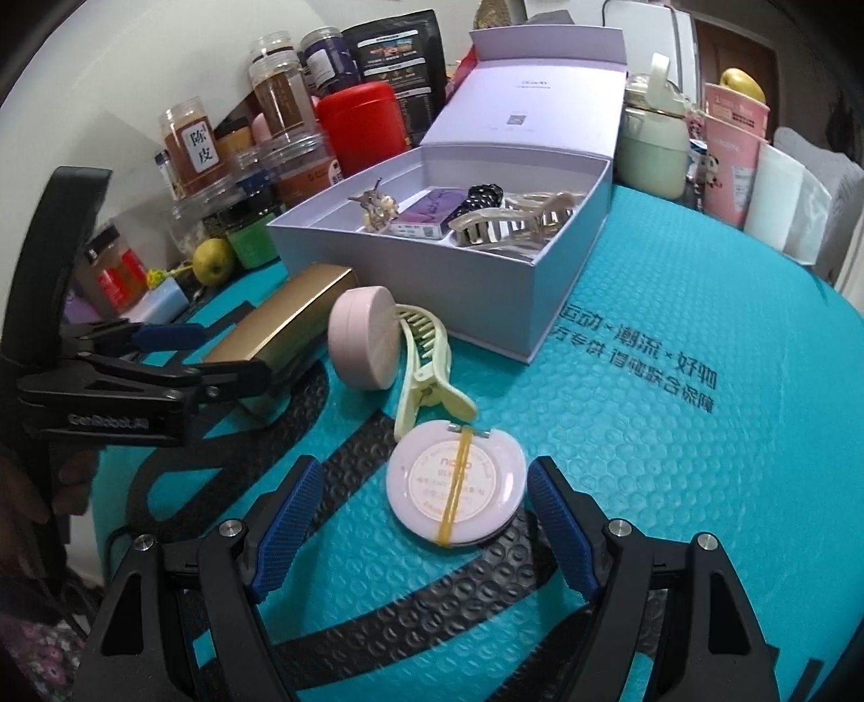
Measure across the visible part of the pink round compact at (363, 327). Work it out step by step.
Physical size ≈ 4.8 cm
Opposite edges: (363, 287), (363, 389)
Size in the image = 389 − 287 = 102 px
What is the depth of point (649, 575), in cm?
5.1
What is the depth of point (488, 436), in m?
0.129
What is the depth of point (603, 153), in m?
0.228
